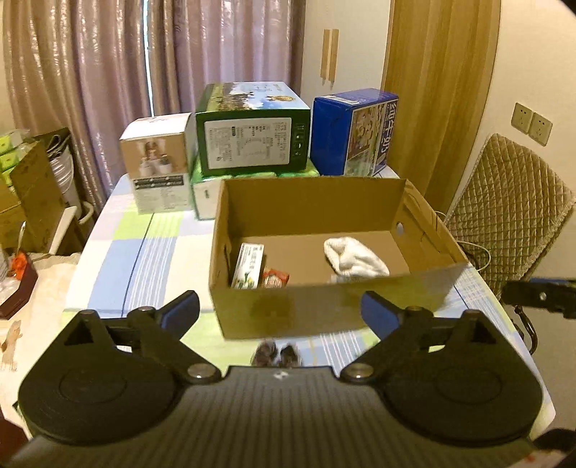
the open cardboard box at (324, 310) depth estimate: 325mm.
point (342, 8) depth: 618mm.
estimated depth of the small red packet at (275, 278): 438mm.
